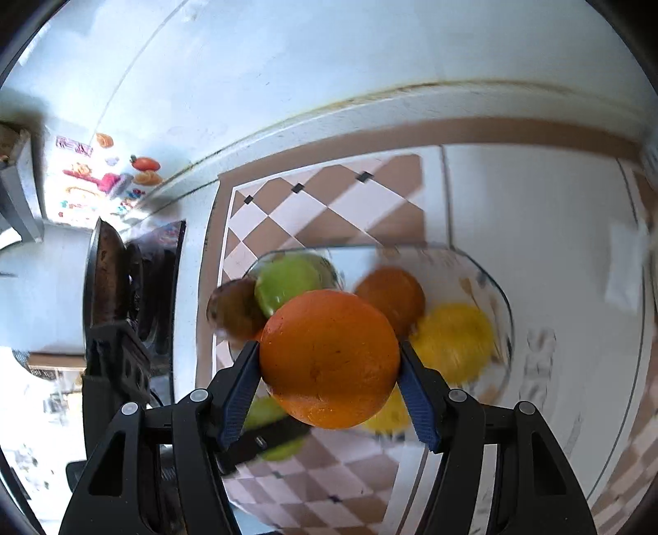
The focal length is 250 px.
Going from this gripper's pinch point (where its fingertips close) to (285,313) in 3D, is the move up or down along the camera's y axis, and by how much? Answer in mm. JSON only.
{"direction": "up", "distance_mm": 22}

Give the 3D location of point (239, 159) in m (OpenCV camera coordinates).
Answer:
(-0.124, -0.170, 0.315)

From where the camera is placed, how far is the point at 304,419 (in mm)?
99

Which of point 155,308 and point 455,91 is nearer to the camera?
point 455,91

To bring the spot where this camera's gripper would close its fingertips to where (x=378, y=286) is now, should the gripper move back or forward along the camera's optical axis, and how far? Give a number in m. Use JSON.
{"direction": "forward", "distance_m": 0.038}

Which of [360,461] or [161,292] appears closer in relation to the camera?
[360,461]

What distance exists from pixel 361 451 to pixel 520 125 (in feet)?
1.192

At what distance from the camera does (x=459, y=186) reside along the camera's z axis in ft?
0.645

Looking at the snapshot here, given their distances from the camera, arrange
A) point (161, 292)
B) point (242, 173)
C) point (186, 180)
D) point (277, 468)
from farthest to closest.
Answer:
1. point (161, 292)
2. point (186, 180)
3. point (242, 173)
4. point (277, 468)

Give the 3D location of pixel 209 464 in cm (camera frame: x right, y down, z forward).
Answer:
(-3.0, 4.7, 4.7)

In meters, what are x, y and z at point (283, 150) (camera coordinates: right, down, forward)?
(-0.057, -0.167, 0.296)

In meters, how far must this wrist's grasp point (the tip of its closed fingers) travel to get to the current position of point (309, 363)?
0.038

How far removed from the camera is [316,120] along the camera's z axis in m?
0.236

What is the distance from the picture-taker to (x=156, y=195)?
16.46 inches

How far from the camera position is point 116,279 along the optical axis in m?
0.310

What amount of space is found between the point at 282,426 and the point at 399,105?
0.937 ft

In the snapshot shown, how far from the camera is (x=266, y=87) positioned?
196 mm

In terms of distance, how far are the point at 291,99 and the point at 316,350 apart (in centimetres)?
25.1

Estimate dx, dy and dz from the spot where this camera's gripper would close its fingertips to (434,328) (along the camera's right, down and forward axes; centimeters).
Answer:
(6.4, -0.7, 1.5)

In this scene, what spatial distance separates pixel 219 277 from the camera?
1.084 ft

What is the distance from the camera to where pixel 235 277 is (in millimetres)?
314

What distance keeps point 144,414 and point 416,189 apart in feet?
0.816

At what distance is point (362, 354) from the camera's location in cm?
9.2

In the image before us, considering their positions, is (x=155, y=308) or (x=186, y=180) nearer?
(x=186, y=180)

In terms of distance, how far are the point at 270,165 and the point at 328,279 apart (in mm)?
186

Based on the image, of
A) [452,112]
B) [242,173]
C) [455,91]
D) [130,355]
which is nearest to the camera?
[130,355]

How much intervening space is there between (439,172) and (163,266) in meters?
0.473
